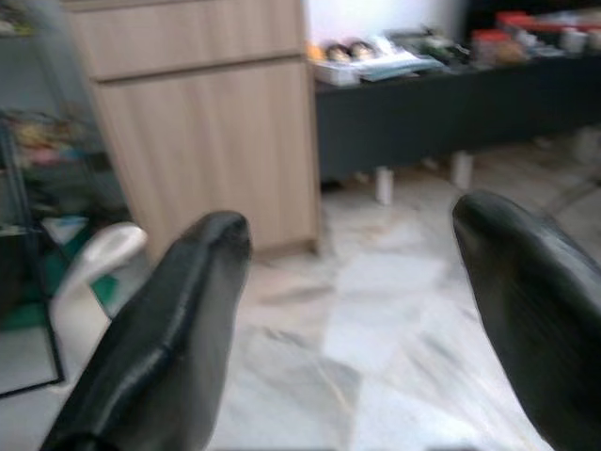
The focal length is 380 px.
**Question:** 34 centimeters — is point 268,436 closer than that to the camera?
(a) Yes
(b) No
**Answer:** b

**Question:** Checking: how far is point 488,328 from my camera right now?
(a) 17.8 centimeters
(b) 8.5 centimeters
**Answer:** b

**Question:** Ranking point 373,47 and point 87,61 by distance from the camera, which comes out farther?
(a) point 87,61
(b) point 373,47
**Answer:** b

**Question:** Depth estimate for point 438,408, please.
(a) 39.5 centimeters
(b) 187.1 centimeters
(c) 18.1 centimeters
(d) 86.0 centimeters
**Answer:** d

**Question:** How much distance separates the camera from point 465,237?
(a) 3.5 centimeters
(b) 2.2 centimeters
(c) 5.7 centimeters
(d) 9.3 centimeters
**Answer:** d

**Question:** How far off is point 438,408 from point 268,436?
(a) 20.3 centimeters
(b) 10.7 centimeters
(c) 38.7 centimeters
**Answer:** c

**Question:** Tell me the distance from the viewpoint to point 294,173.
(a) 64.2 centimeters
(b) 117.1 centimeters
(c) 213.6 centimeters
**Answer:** b

